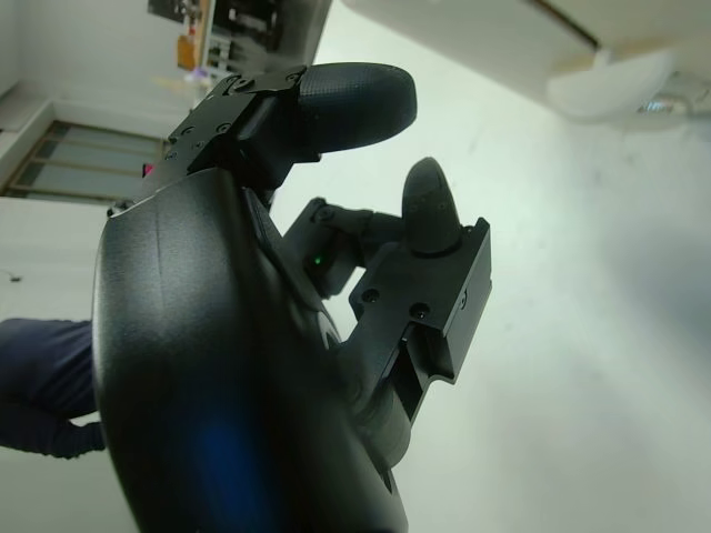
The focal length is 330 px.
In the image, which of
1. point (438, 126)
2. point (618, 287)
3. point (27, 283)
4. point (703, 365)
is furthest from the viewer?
point (27, 283)

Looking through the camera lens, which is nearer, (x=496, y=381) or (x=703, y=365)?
(x=703, y=365)

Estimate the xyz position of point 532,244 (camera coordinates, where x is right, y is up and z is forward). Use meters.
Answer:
(0.125, 0.009, 0.222)

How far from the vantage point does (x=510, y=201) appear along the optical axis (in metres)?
0.236

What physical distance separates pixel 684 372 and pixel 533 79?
0.154 meters

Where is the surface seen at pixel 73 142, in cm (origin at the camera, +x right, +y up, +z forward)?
(-281.9, 118.7, 337.2)

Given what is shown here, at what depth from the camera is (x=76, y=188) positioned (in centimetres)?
300.4

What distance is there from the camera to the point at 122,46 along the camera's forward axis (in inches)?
119.38

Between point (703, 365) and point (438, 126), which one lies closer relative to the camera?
point (703, 365)

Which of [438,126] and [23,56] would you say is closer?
[438,126]

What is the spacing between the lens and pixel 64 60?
123.27 inches

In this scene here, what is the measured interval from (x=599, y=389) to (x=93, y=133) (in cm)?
469.1

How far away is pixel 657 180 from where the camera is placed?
0.164 meters

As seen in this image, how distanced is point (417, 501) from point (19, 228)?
3.080 meters

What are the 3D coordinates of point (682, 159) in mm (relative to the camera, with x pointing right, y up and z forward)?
(162, 47, 155)

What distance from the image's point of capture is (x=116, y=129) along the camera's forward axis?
143.01 inches

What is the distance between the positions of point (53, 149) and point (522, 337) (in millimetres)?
4381

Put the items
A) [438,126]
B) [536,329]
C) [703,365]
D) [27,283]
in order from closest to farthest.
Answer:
[703,365]
[536,329]
[438,126]
[27,283]

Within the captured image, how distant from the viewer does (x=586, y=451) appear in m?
0.189

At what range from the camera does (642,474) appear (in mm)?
164

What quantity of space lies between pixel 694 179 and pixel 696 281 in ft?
0.158

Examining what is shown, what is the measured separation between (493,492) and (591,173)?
0.231m

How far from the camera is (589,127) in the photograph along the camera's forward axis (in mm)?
192
